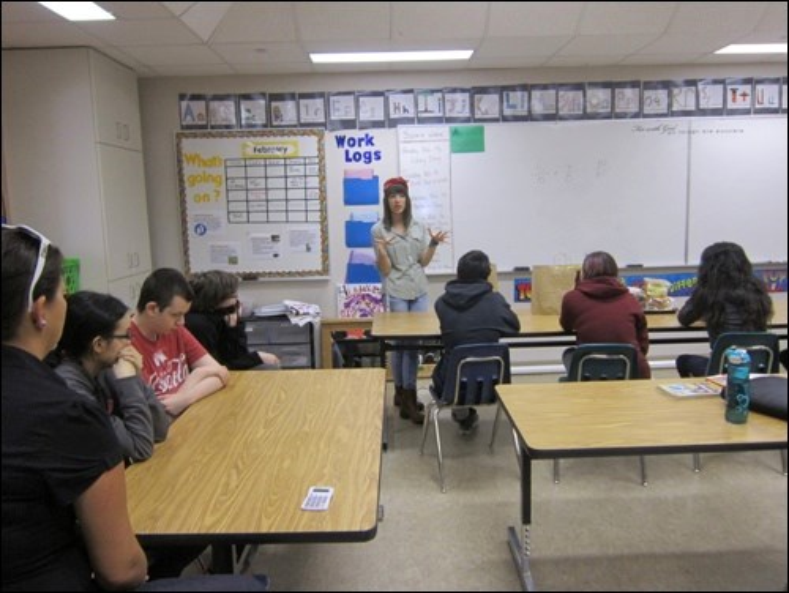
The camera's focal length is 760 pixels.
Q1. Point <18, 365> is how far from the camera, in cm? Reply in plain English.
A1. Along the camera's viewing axis, point <18, 365> is 173.2 centimetres out.

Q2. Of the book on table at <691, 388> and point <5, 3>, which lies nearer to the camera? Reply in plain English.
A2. Between the book on table at <691, 388> and point <5, 3>, the one more in the foreground is point <5, 3>.

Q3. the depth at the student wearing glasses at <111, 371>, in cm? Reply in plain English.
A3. Along the camera's viewing axis, the student wearing glasses at <111, 371> is 260.7 centimetres out.

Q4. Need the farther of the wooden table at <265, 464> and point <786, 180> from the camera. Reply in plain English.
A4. Out of the wooden table at <265, 464> and point <786, 180>, the one further from the camera is the wooden table at <265, 464>.

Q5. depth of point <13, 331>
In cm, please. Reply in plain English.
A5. From where the picture was taken, point <13, 331> is about 173.5 centimetres away.

